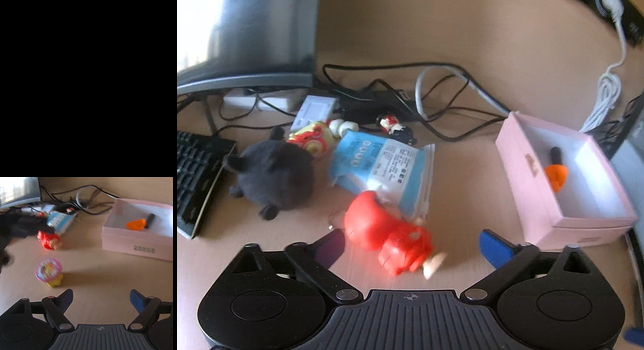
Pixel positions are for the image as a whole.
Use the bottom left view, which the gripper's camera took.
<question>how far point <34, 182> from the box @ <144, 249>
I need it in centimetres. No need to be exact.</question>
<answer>About 43 centimetres</answer>
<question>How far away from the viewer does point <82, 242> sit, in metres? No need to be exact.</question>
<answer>About 0.33 metres</answer>
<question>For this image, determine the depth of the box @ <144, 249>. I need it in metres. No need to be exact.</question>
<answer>About 0.24 metres</answer>
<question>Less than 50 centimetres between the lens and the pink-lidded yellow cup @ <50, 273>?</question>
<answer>Yes</answer>
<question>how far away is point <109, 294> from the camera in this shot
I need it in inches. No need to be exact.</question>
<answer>About 9 inches</answer>
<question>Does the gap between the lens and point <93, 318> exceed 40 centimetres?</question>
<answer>No</answer>
